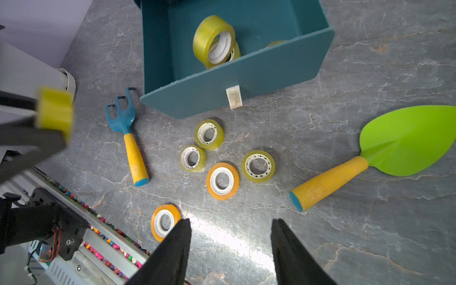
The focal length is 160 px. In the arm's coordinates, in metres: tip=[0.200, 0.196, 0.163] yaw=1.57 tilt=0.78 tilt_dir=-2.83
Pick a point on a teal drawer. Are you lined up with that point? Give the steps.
Teal drawer: pixel (184, 89)
Where the gripper would land, going straight down: (259, 204)
Offset right in the image ≈ -0.053 m
Offset up in the image ≈ 0.108 m
Image right, in the arm's axes = (cos(yaw), sin(yaw)) = (cos(1.57), sin(1.57)) = (0.001, 1.000)
Image up, in the arm's axes = (-sin(yaw), cos(yaw)) = (-1.000, 0.001)
Move = offset right × image right + offset up × image up = -0.053 × (0.001, 1.000) + 0.108 × (-1.000, 0.001) = (-0.108, -0.053) m
New position = tip + move = (0.200, 0.196) + (-0.108, -0.053) = (0.092, 0.143) m
Distance to move = √((-0.108)² + (-0.053)²) = 0.120 m
Lined up (within 0.02 m)? 0.120 ≥ 0.02, so no
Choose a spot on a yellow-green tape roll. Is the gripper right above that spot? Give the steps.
Yellow-green tape roll: pixel (209, 124)
Where the gripper would land, going straight down: (259, 204)
Offset right in the image ≈ -0.076 m
Offset up in the image ≈ 0.119 m
Image right, in the arm's axes = (cos(yaw), sin(yaw)) = (cos(1.57), sin(1.57)) = (0.001, 1.000)
Image up, in the arm's axes = (-sin(yaw), cos(yaw)) = (-1.000, 0.001)
Move = offset right × image right + offset up × image up = -0.076 × (0.001, 1.000) + 0.119 × (-1.000, 0.001) = (-0.119, -0.076) m
New position = tip + move = (0.200, 0.196) + (-0.119, -0.076) = (0.081, 0.120) m
Distance to move = √((-0.119)² + (-0.076)²) = 0.141 m
Lined up (within 0.02 m)? 0.141 ≥ 0.02, so no
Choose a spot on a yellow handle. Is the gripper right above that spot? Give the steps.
Yellow handle: pixel (307, 194)
Where the gripper would land, going straight down: (259, 204)
Offset right in the image ≈ 0.062 m
Offset up in the image ≈ 0.015 m
Image right, in the arm's axes = (cos(yaw), sin(yaw)) = (cos(1.57), sin(1.57)) = (0.001, 1.000)
Image up, in the arm's axes = (-sin(yaw), cos(yaw)) = (-1.000, 0.001)
Move = offset right × image right + offset up × image up = 0.062 × (0.001, 1.000) + 0.015 × (-1.000, 0.001) = (-0.015, 0.062) m
New position = tip + move = (0.200, 0.196) + (-0.015, 0.062) = (0.185, 0.258) m
Distance to move = √((-0.015)² + 0.062²) = 0.064 m
Lined up (within 0.02 m)? 0.064 ≥ 0.02, so no
